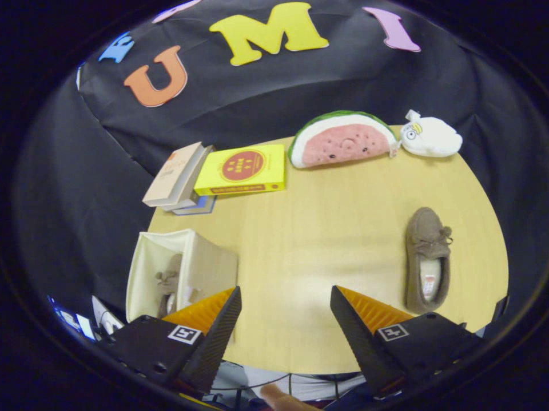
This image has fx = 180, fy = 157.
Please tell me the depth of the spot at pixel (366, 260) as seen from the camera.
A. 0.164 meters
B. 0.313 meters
B.

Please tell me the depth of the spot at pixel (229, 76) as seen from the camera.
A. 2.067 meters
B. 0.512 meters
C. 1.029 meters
B.

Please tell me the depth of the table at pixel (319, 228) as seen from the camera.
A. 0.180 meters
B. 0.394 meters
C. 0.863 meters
B.

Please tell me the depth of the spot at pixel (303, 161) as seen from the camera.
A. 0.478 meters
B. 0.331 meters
A.

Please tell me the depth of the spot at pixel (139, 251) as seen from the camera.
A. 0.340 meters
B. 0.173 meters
A.

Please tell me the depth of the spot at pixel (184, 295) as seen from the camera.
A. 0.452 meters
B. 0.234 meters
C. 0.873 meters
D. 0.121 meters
B.

